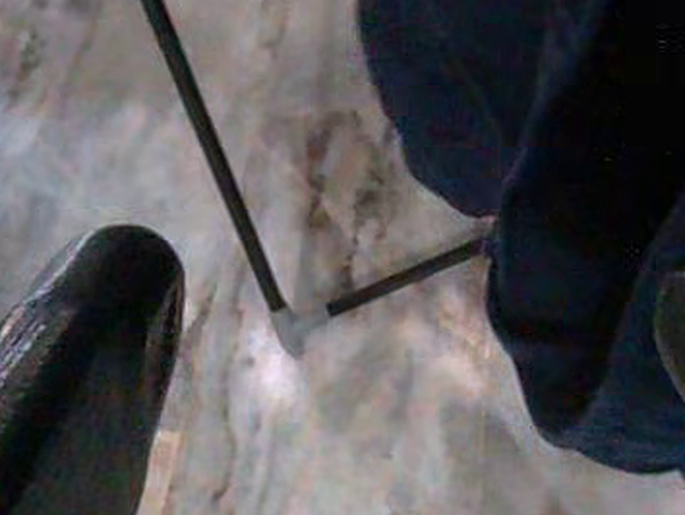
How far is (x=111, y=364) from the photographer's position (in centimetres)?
7.7

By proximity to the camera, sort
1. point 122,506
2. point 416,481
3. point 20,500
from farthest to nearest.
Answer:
point 416,481 > point 122,506 > point 20,500

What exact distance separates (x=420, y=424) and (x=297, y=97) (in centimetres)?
46.1

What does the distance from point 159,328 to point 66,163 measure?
0.976 metres

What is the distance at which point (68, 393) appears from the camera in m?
0.068

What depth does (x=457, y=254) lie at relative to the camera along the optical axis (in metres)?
0.846

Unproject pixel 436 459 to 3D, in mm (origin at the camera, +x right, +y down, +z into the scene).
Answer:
(91, 193, 755)

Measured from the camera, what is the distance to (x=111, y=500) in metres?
0.080

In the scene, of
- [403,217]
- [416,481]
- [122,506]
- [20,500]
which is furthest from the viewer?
[403,217]

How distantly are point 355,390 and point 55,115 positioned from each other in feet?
1.847

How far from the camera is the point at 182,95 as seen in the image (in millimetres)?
633

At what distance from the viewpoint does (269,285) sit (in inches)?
29.80

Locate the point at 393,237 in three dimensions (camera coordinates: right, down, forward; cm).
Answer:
(6.0, -2.3, 88.9)

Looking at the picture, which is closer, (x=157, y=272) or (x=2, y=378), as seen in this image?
(x=2, y=378)

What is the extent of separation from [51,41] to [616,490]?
938 millimetres

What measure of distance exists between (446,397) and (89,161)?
53.7 cm

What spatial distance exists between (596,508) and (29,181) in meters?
0.754

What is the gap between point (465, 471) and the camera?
29.35 inches

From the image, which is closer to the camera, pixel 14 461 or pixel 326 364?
pixel 14 461

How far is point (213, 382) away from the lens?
32.50 inches

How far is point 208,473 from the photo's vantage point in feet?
2.543

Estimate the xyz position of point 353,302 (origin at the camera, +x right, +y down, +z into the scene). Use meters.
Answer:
(0.013, 0.047, 0.822)

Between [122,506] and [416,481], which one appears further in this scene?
[416,481]
